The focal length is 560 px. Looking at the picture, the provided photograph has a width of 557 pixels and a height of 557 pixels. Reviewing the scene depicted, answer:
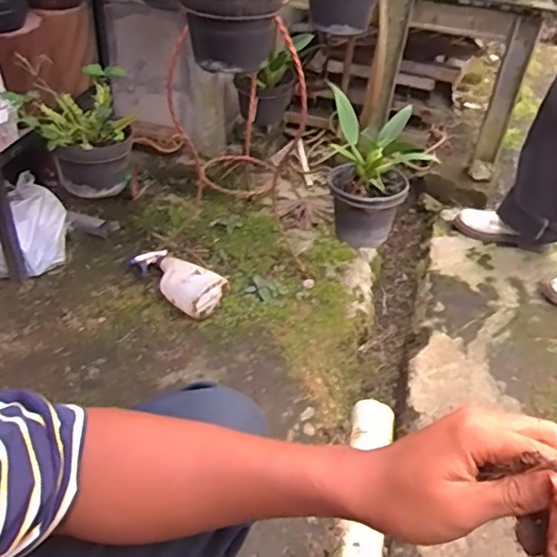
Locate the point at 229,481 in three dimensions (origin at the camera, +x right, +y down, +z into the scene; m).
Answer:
(-0.033, 0.135, 0.373)

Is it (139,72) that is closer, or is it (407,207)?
(139,72)

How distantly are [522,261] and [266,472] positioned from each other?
1.369 metres

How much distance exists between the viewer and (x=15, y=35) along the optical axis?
46.03 inches

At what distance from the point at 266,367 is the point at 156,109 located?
2.848ft

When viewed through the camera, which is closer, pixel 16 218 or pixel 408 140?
pixel 16 218

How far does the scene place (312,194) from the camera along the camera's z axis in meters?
1.754

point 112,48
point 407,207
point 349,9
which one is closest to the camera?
point 349,9

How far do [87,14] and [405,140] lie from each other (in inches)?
39.47

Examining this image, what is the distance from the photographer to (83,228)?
4.868 feet

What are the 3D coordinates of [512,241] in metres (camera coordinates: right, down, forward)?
(0.661, -0.105, 1.584)

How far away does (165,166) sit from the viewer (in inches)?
66.46

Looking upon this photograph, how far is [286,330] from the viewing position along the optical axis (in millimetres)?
1271

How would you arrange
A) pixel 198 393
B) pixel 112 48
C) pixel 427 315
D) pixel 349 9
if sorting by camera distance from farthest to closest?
pixel 112 48 > pixel 427 315 > pixel 349 9 > pixel 198 393

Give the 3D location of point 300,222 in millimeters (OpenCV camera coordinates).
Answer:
(62, -163, 1629)

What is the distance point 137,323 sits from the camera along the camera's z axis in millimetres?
1257

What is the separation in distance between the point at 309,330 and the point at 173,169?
0.721m

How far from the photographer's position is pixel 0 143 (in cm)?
113.8

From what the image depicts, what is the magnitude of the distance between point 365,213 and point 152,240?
612mm

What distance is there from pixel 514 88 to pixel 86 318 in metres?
1.356

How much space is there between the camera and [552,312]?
54.38 inches

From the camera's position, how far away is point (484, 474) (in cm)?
34.2

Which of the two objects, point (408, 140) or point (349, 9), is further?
point (408, 140)
